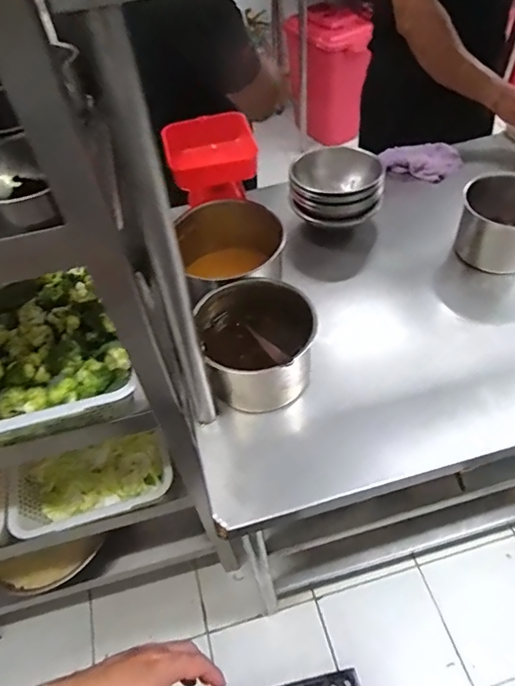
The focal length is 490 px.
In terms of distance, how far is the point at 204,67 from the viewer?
1.050 m

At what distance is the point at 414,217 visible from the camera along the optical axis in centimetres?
93.6

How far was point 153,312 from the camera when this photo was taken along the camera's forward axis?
33.29 inches

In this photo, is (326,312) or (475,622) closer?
(326,312)

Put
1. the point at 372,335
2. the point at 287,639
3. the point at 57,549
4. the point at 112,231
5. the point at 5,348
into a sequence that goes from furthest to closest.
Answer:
the point at 287,639 → the point at 57,549 → the point at 372,335 → the point at 5,348 → the point at 112,231

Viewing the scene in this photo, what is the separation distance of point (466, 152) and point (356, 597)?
1.157 meters

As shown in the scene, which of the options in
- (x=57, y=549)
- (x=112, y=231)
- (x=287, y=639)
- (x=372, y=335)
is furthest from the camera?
(x=287, y=639)

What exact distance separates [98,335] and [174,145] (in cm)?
37.5

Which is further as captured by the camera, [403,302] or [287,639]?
[287,639]

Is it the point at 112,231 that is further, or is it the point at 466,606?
the point at 466,606

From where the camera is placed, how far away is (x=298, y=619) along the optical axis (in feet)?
4.253

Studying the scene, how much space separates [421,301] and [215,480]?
0.497 metres

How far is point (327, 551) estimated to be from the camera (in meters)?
1.186

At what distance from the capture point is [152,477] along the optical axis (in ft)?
3.247

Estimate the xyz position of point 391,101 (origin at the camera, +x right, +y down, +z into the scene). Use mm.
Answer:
(350, -633, 1278)

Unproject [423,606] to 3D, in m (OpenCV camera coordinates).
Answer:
(0.442, 0.702, 1.299)

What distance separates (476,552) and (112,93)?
145.6cm

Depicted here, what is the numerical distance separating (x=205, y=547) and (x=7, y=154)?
3.314ft

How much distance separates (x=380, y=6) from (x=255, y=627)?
158.4 cm

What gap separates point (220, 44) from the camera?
1021mm

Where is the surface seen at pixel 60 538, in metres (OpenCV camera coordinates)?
(-0.382, 0.380, 0.946)

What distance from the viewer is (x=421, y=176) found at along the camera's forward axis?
1.056 m

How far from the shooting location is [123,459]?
39.44 inches
